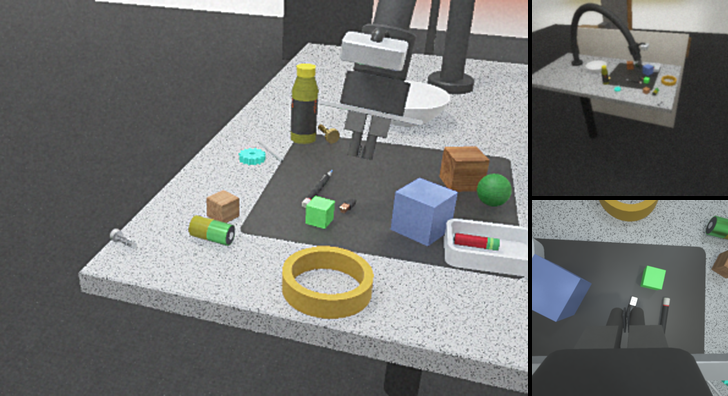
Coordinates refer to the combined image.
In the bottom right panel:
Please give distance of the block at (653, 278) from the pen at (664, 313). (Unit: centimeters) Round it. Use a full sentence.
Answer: Going straight from the block at (653, 278) to the pen at (664, 313) covers 6 centimetres.
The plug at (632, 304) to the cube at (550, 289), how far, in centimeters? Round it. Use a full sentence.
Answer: The cube at (550, 289) lies at a distance from the plug at (632, 304) of about 10 centimetres.
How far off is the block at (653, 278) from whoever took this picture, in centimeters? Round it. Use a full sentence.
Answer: The distance from the camera to the block at (653, 278) is 17 centimetres.
